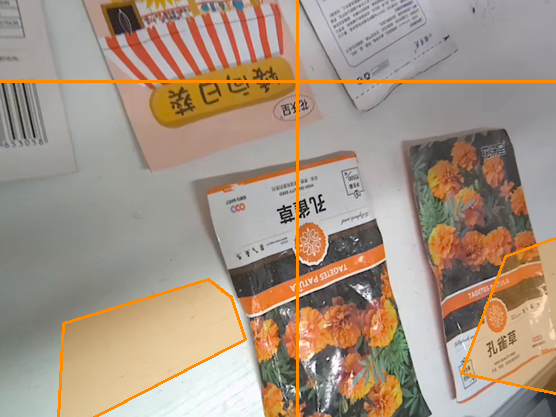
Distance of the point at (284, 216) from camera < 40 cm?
yep
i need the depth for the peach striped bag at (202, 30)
The peach striped bag at (202, 30) appears at a camera distance of 22.0 cm.
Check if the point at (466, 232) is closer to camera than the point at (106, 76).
nope
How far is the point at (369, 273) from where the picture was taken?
Measured from the camera, the point at (369, 273) is 24.5 cm away.
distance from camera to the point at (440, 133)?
The distance from the camera to the point at (440, 133) is 28.3 cm.
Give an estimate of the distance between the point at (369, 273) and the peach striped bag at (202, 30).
From the point at (369, 273) to the peach striped bag at (202, 30) it is 17.2 cm.
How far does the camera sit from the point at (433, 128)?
The distance from the camera to the point at (433, 128) comes out to 28.1 cm.
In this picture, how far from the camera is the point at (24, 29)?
Looking through the camera, the point at (24, 29) is about 18.7 cm away.
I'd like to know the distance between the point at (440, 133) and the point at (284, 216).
The point at (440, 133) and the point at (284, 216) are 14.3 cm apart.
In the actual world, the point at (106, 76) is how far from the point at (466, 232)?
Going straight from the point at (106, 76) to the point at (466, 232) covers 25.8 cm.
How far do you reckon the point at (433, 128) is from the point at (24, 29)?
Measured point to point, the point at (433, 128) and the point at (24, 29) are 25.8 cm apart.
